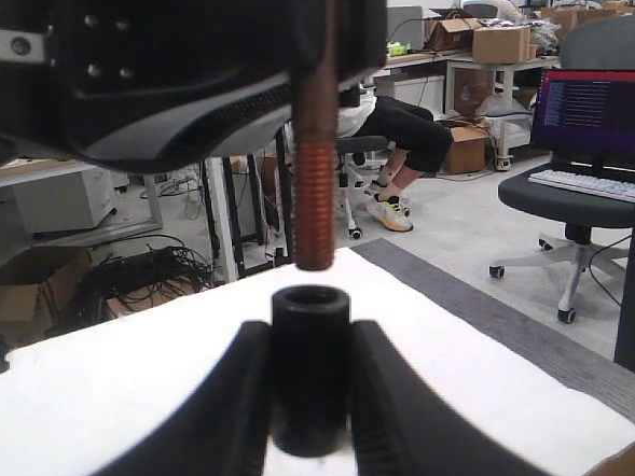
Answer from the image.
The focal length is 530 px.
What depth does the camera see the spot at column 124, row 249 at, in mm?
2714 mm
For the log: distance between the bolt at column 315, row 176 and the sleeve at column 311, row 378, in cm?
4.1 cm
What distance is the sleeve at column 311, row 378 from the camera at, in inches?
4.3 in
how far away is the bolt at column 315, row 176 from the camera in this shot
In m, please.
0.102 m
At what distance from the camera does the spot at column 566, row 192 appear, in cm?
183.5 cm
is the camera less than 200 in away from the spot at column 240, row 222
yes
